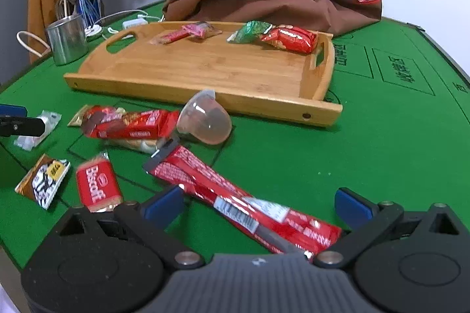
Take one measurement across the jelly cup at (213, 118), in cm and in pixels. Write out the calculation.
Real size ≈ 4.4 cm
Edges: (183, 107), (232, 125)
Apparent size = √((232 − 183)² + (125 − 107)²) = 52 px
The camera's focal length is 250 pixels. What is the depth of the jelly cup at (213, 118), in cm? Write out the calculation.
Depth = focal length × real size / apparent size = 250 × 4.4 / 52 = 21.2 cm
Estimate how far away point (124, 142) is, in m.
0.197
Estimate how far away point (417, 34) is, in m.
0.635
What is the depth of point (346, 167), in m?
0.200
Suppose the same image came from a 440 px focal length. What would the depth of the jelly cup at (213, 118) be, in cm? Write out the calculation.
Depth = focal length × real size / apparent size = 440 × 4.4 / 52 = 37.2 cm
